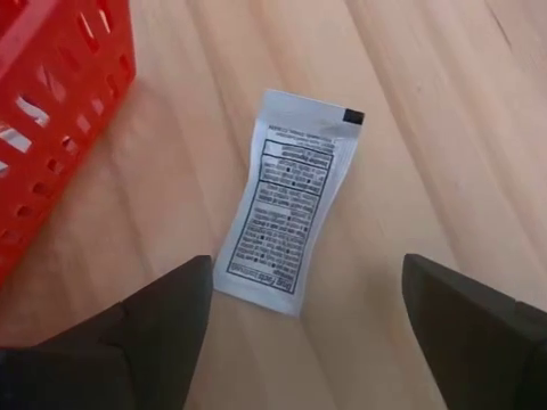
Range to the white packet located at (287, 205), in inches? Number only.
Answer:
4.5
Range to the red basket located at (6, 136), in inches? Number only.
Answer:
2.8
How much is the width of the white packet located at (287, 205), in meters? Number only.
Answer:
0.026
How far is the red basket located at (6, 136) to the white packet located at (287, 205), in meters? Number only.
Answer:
0.072
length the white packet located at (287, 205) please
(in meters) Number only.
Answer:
0.068
